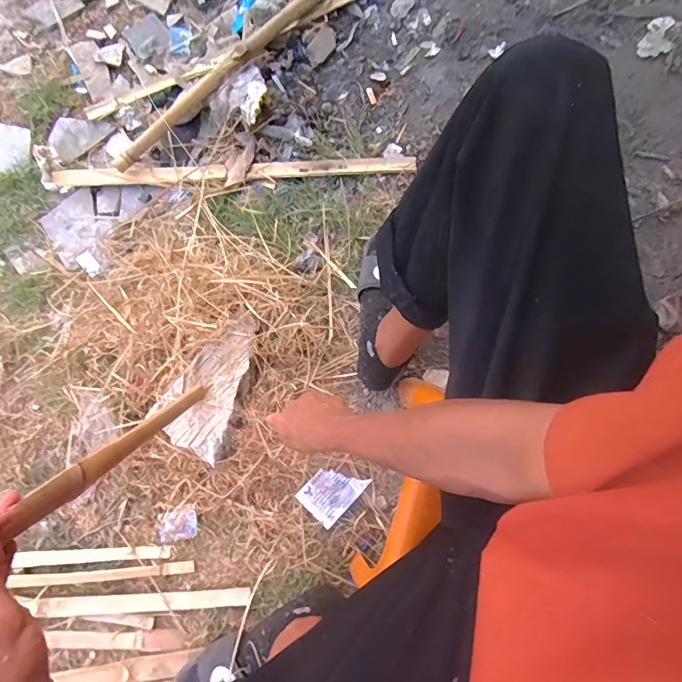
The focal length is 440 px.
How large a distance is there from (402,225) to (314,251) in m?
0.289

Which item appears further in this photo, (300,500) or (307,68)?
(307,68)

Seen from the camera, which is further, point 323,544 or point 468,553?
point 323,544

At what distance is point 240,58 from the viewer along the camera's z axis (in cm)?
84.4

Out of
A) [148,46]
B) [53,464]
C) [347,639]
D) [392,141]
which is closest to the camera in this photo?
[347,639]

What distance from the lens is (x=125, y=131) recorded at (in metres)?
0.885

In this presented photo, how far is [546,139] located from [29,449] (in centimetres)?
85.7

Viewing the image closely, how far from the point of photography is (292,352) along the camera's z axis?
29.11 inches

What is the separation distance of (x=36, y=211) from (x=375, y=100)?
2.231 ft

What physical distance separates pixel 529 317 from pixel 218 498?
1.789ft

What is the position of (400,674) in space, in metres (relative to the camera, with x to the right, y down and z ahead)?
(0.044, 0.249, 0.331)

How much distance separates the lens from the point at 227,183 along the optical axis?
813mm

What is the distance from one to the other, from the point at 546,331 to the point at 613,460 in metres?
0.156

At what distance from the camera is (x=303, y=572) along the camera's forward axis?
2.192 ft

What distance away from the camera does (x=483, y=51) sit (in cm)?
88.1

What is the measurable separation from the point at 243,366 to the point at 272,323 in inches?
3.31

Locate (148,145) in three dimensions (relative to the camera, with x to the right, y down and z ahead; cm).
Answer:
(-35.6, -36.2, 82.2)

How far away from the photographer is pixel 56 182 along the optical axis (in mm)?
837

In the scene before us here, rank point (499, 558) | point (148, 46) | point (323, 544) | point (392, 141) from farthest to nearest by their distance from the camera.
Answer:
point (148, 46)
point (392, 141)
point (323, 544)
point (499, 558)

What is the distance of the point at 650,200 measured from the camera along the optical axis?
786mm

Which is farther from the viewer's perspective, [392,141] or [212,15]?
[212,15]

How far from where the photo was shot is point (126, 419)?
2.302 feet

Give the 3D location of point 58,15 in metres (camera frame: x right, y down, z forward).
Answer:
(-0.592, -0.683, 0.930)
